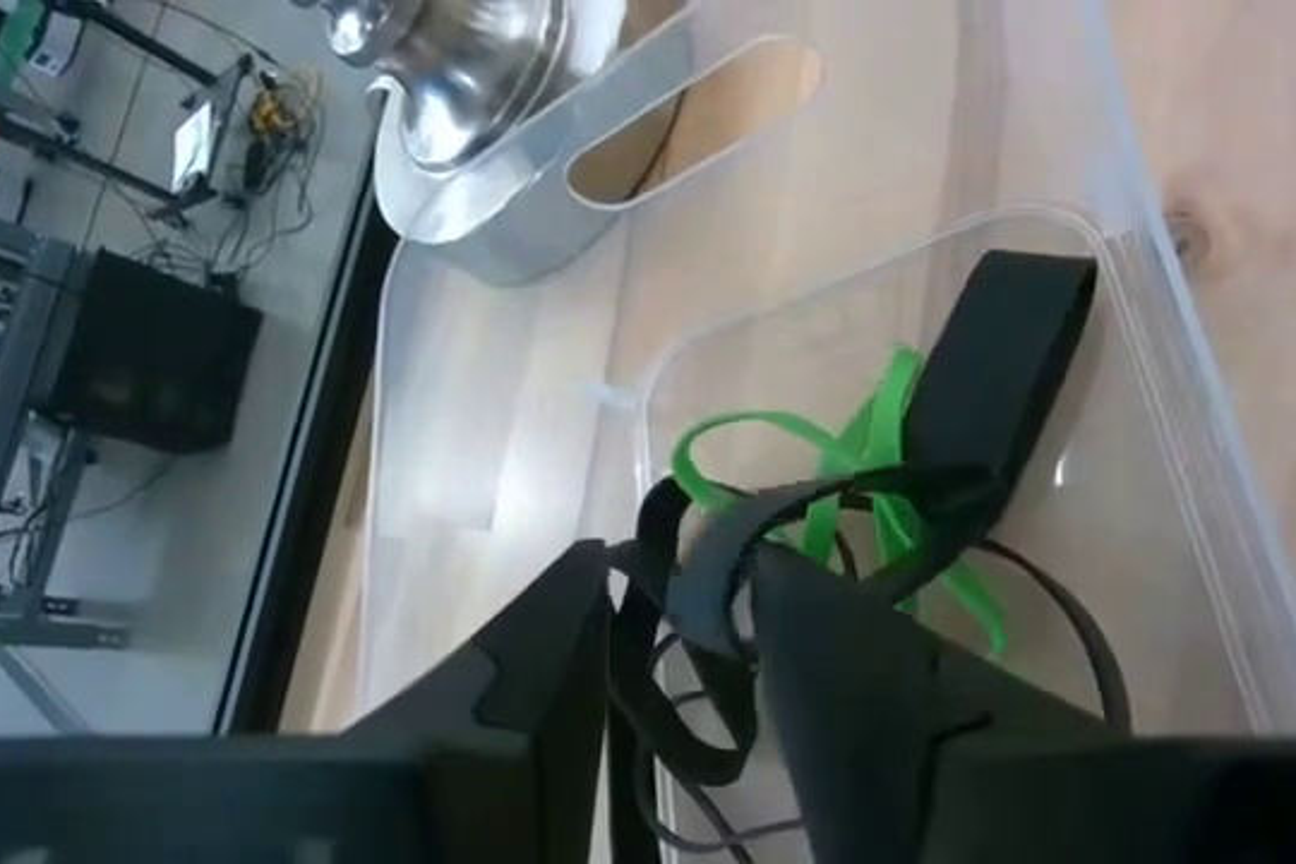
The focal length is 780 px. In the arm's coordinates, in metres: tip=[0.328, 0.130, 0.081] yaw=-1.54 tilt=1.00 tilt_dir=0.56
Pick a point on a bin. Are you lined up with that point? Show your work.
Bin: at (1182, 459)
Where the gripper would land if it went straight down: (887, 656)
Offset right in the image ≈ 0.060 m
Offset up in the image ≈ 0.026 m
Image right, in the arm's axes = (cos(yaw), sin(yaw)) = (cos(-1.54), sin(-1.54)) = (0.031, -1.000)
Image up, in the arm's axes = (-sin(yaw), cos(yaw)) = (1.000, 0.031)
Move = offset right * image right + offset up * image up = 0.060 * (0.031, -1.000) + 0.026 * (1.000, 0.031) = (0.028, -0.059) m
Target = tip + move = (0.328, 0.130) + (0.028, -0.059) = (0.356, 0.071) m
Distance to move = sqrt(0.028^2 + (-0.059)^2) = 0.065 m
Lined up (within 0.02 m)? 0.065 >= 0.02, so no
